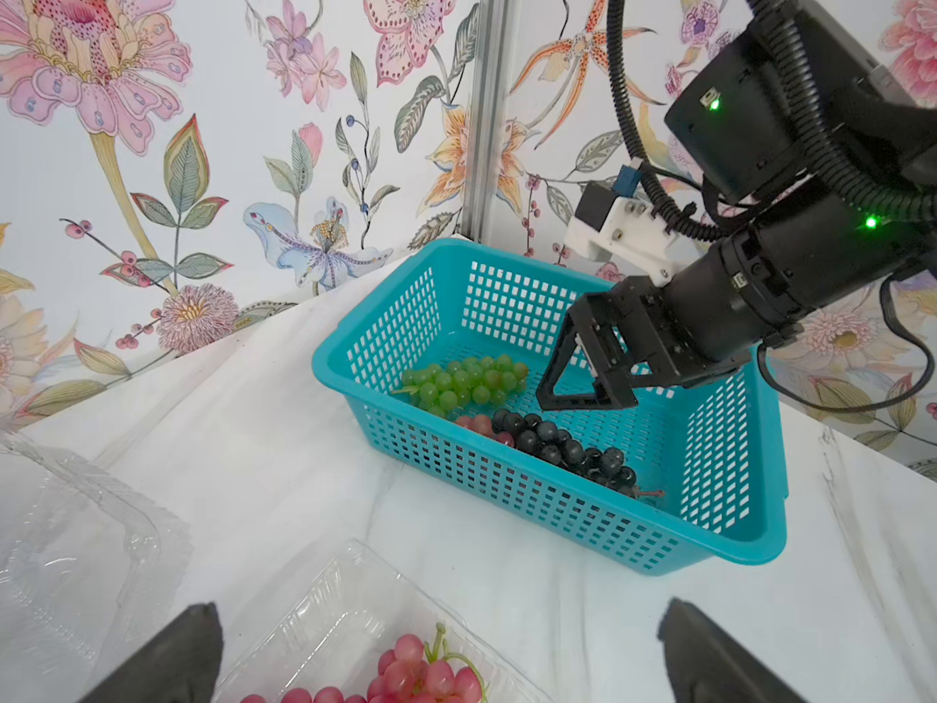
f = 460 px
From the jaws, how far left or right is the container @ (361, 605)? Use a full sentence.
The left/right displacement of the container @ (361, 605) relative to the tool tip is 6.1 centimeters to the left.
What is the forward (approach-axis) distance from the jaw tips to the container @ (361, 605)? Use a full sentence.
In the gripper's forward direction, the gap from the tips to the container @ (361, 605) measures 16.6 centimeters.
